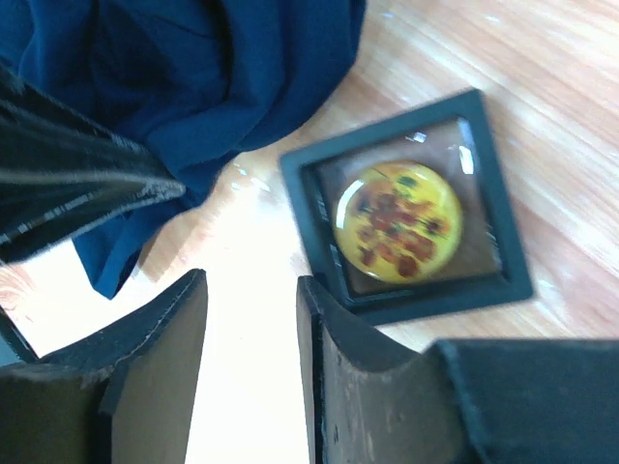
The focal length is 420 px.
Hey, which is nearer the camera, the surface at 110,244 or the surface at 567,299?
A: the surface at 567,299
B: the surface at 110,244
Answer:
A
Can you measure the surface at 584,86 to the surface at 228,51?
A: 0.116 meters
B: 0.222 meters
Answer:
A
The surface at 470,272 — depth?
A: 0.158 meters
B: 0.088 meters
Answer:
A
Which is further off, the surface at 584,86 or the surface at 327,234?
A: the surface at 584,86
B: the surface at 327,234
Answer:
B
